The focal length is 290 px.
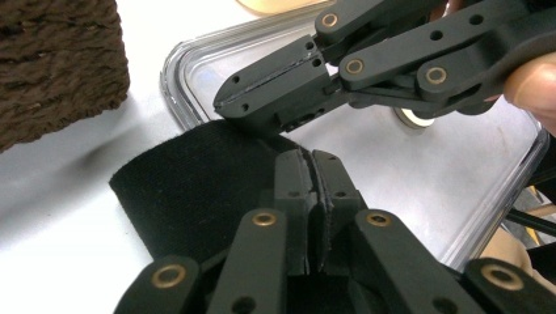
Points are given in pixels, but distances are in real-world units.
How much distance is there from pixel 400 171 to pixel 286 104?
0.412ft

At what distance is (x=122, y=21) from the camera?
14.9cm

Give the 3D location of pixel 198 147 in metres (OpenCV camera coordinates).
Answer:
(-0.026, -0.003, 0.092)

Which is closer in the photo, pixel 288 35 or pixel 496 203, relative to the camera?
pixel 288 35

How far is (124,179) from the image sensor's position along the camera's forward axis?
0.09m

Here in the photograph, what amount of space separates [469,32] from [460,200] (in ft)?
0.52

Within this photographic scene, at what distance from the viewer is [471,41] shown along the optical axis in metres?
0.08

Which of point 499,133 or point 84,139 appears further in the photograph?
point 499,133

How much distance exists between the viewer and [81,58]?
3.80 inches

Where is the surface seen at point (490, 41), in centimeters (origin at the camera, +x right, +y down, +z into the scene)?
(5.4, -3.0, 7.3)

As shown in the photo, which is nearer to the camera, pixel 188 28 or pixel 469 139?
pixel 188 28

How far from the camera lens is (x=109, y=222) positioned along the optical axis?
0.12m

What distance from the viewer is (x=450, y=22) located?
0.08 m

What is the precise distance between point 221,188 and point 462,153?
0.20 metres

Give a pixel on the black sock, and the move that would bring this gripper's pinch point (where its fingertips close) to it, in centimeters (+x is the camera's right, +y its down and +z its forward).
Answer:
(197, 190), offset (-3.5, 0.3, -2.6)

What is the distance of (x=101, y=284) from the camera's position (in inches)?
4.28

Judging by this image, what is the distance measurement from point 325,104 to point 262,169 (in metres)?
0.03

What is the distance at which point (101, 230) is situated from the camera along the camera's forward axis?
0.11 metres
